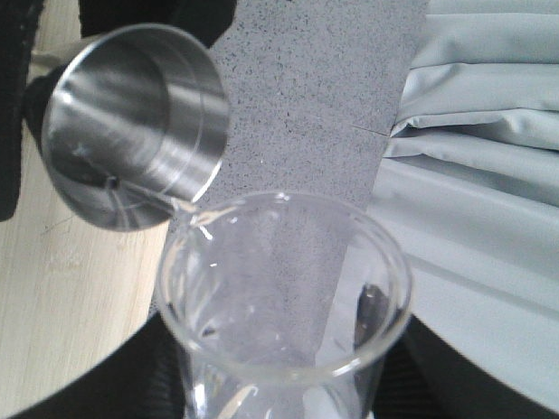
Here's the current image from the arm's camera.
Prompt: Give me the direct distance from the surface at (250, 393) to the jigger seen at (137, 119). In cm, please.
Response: As the crow flies, the surface at (250, 393) to the jigger seen at (137, 119) is 7.1 cm.

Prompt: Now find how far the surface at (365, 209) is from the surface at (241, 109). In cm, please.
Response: The 3D distance between the surface at (241, 109) and the surface at (365, 209) comes to 27.9 cm.

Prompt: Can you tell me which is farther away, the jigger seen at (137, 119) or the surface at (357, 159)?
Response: In terms of distance to the camera, between the jigger seen at (137, 119) and the surface at (357, 159) the larger belongs to the surface at (357, 159).

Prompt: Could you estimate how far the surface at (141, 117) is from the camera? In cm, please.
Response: The z-distance from the camera to the surface at (141, 117) is 11.2 cm.

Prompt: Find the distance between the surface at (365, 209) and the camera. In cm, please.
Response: In camera coordinates, the surface at (365, 209) has a depth of 57.0 cm.

